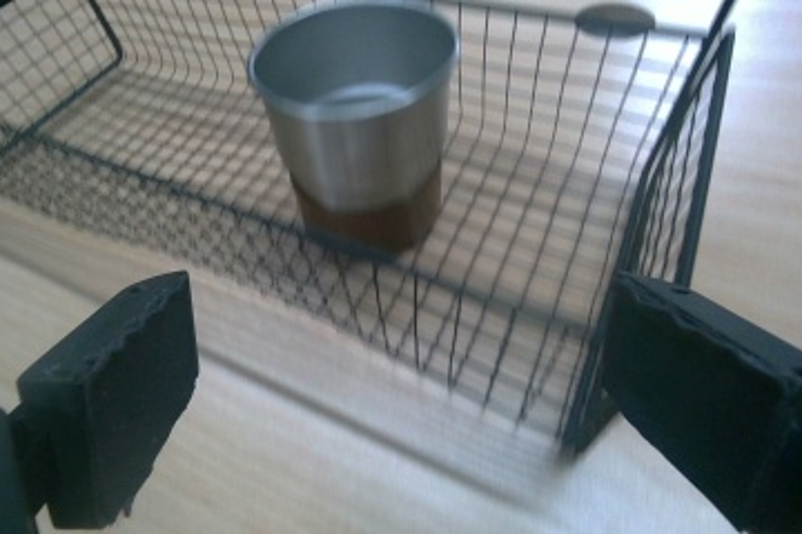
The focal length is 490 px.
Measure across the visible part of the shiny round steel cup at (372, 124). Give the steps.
Actual size ~ 6.7 cm
Opposite edges: (269, 113), (444, 133)
Size in the image = sqrt((444 - 269)**2 + (133 - 113)**2) = 176 px
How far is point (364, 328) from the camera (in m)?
0.206
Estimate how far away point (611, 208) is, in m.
0.226
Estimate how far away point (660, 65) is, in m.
0.284
